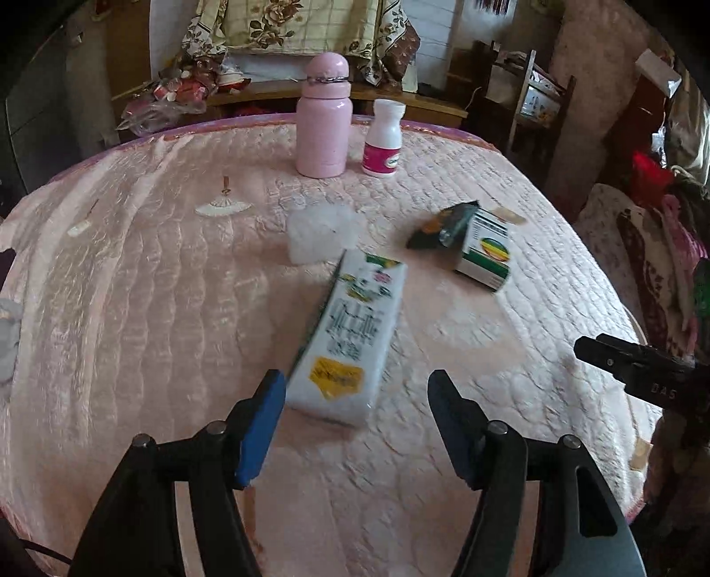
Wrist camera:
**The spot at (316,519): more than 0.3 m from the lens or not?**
no

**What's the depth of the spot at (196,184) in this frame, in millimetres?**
approximately 302 mm

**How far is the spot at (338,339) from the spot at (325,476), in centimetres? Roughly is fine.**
approximately 8 cm

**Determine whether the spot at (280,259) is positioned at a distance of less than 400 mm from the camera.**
yes

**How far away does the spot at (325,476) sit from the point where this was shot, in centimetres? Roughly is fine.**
approximately 14 cm

